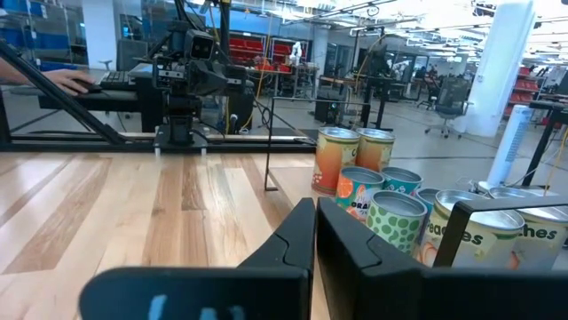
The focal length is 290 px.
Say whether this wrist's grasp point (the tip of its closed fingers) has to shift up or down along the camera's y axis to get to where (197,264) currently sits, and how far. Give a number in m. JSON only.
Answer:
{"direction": "down", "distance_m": 0.106}

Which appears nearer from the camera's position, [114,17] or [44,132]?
[44,132]

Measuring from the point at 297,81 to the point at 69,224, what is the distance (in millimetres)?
4887

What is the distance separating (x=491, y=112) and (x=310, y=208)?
5618 mm

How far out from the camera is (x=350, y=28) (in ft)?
15.76

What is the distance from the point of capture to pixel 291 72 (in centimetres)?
498.6

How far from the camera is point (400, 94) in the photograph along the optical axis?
16.378 feet

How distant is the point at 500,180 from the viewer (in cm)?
287.9

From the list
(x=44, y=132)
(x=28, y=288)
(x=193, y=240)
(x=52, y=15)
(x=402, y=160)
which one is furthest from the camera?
(x=52, y=15)

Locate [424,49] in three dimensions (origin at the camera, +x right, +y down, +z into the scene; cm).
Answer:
(234.5, -191.5, 488.3)

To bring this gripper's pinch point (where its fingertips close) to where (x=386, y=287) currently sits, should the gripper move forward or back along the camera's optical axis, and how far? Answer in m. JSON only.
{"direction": "back", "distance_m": 0.060}

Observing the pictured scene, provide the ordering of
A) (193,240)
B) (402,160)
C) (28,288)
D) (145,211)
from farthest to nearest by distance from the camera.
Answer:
(402,160) > (145,211) > (193,240) > (28,288)

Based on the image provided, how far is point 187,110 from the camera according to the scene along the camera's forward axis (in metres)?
0.68

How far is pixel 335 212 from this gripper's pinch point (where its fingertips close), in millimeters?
20

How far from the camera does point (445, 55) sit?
4.85m

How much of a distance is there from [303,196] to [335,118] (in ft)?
14.69

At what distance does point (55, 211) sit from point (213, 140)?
1.322 feet

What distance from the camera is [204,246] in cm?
38.0

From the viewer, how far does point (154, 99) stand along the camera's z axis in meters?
1.04

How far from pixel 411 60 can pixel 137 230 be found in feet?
17.40

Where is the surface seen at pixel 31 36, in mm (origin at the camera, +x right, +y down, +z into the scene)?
(-3683, -1802, 4098)

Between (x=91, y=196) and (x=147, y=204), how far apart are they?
0.09m

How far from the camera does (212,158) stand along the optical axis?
0.69 metres

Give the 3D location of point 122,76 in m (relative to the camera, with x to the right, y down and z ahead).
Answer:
(-0.671, -0.348, 1.162)

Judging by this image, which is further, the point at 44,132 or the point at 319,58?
the point at 319,58

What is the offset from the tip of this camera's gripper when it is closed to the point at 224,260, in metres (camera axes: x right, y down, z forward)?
(-0.089, 0.105, 0.250)

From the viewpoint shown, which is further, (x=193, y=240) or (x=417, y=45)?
(x=417, y=45)
